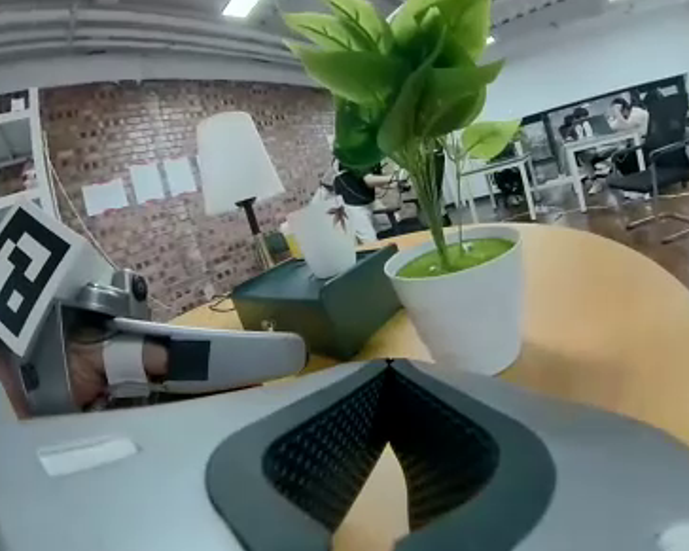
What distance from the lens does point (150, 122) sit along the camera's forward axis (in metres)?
1.975

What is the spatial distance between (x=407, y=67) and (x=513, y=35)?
5604 mm

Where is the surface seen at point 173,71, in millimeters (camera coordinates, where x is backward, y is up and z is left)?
(-2011, 1719, 1609)

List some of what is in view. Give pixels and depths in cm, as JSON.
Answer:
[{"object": "pot", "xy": [459, 298], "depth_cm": 17.9}]

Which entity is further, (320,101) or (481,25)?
(320,101)

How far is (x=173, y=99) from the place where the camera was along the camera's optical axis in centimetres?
207.9

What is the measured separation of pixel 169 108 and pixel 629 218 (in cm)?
425.1

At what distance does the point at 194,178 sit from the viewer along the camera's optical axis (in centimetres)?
227.8

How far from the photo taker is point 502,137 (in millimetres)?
156

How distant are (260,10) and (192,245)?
7.660 ft

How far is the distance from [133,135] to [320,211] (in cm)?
251.2

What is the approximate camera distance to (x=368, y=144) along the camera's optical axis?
19.4 centimetres

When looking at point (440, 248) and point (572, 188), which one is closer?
point (440, 248)

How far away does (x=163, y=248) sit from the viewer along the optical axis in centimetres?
213.3

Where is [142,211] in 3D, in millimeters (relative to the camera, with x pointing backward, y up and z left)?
(-2012, 433, 1577)

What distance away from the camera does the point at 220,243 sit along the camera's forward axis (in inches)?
97.17

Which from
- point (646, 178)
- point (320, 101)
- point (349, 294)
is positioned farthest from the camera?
point (320, 101)

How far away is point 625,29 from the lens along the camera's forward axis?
6.704 feet
